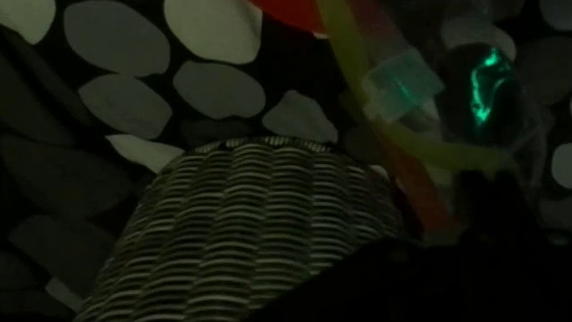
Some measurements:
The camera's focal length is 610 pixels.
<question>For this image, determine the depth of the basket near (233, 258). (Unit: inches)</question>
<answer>Around 12.4 inches.</answer>
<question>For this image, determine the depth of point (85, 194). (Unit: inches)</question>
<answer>Around 17.4 inches.</answer>
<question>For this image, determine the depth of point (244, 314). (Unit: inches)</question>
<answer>Around 11.5 inches.</answer>
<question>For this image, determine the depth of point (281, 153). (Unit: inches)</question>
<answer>Around 14.9 inches.</answer>
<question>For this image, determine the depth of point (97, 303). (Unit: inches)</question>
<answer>Around 13.0 inches.</answer>
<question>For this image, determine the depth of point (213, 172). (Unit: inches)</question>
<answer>Around 14.7 inches.</answer>
